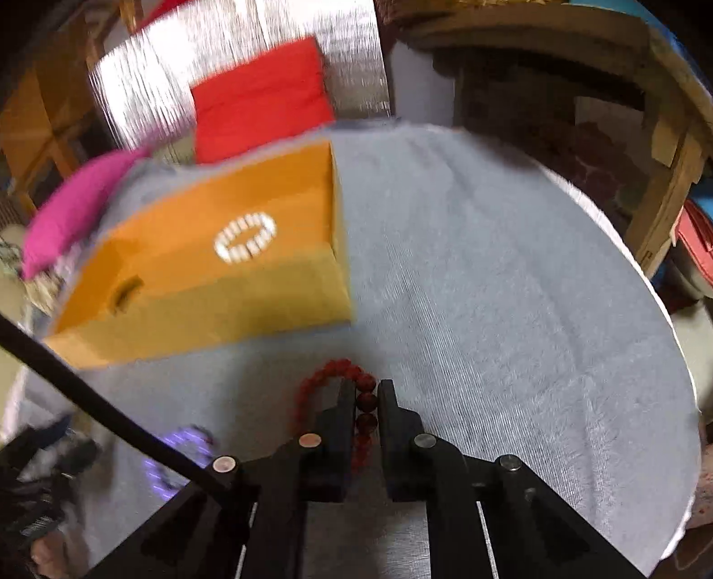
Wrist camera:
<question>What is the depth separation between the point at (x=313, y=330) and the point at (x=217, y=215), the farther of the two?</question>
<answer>12.6 centimetres</answer>
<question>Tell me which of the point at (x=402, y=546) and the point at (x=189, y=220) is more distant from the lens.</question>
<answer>The point at (x=189, y=220)</answer>
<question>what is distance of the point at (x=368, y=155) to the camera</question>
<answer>37.3 centimetres</answer>
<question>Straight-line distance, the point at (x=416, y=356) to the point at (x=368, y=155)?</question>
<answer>31.8 centimetres</answer>
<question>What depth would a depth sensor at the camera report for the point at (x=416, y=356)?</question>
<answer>16.3 centimetres</answer>
